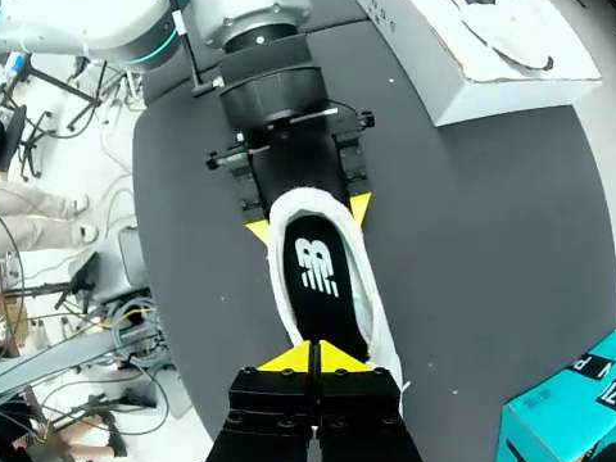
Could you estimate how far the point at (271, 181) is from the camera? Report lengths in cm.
23.0 centimetres
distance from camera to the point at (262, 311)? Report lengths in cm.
29.6 centimetres
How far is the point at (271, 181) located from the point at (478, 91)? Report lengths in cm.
21.8 centimetres
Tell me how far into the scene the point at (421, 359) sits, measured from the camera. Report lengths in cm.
26.5 centimetres
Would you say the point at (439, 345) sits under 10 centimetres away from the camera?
No
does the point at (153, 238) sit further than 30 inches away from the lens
No
